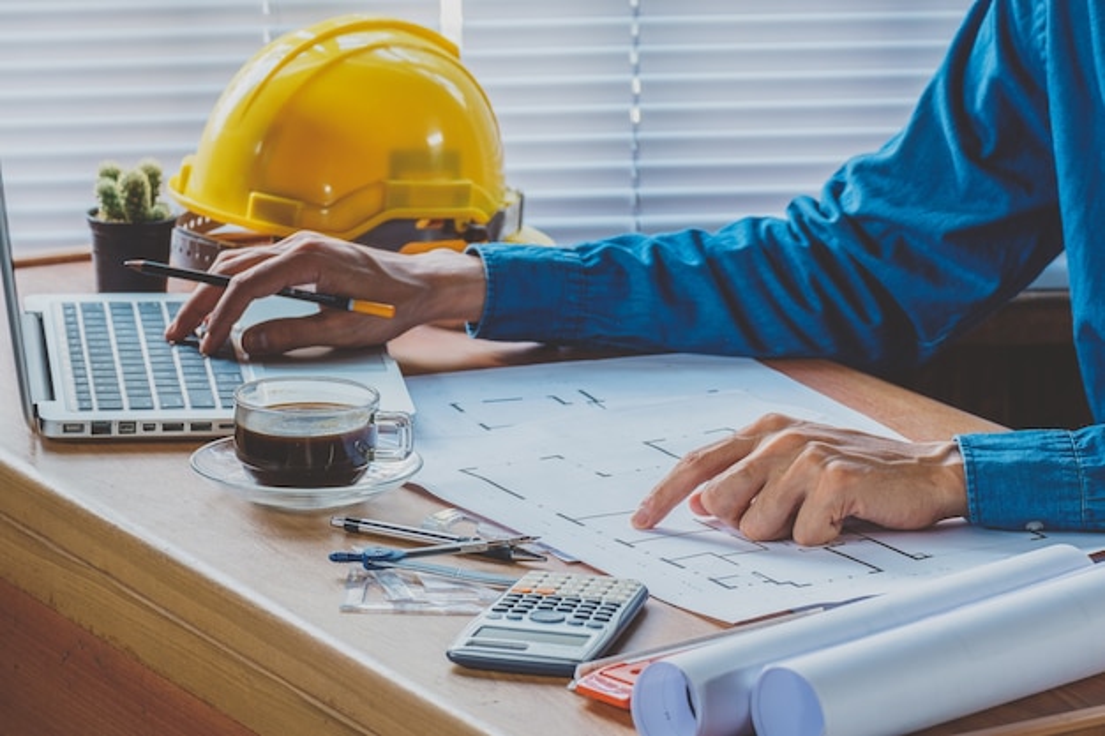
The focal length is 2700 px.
- Please estimate how far the pencil at (286, 292) lies from the coffee cup at (315, 431).
- A straight line from the pencil at (286, 292) to the coffee cup at (315, 431) would be 0.30 m long.
- Please, the length of the pencil?
- Physically, the pencil is about 0.20 m in length.
- Give your best guess for how wide the yellow hard hat is.
- The width across the yellow hard hat works out to 0.24 m.
- Which is at less depth: the white saucer or the yellow hard hat?
- For the white saucer versus the yellow hard hat, closer to the camera is the white saucer.
